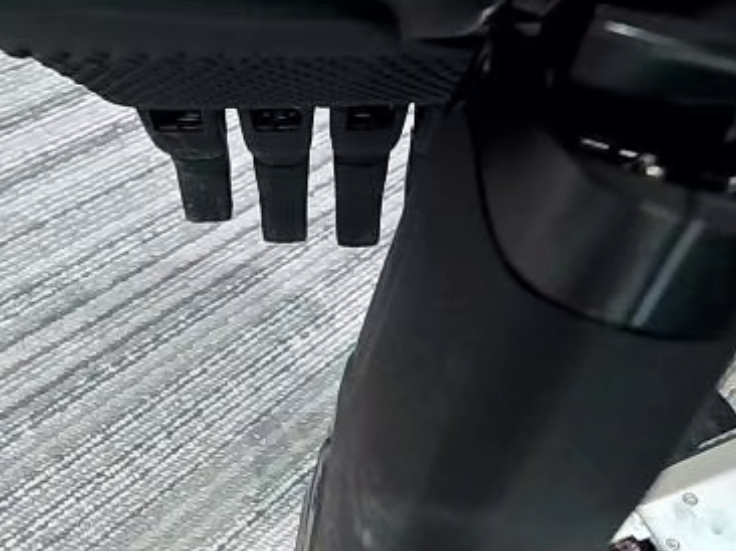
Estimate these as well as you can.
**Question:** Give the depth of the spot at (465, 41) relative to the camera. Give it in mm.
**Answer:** 63 millimetres.

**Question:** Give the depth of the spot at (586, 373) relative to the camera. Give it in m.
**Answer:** 0.067 metres.

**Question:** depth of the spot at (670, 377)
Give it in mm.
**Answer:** 67 millimetres.

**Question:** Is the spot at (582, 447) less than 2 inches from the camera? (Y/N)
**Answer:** N.

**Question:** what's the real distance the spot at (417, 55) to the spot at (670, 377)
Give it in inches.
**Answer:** 1.7 inches.

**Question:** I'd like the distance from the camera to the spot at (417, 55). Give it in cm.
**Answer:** 6.5 centimetres.

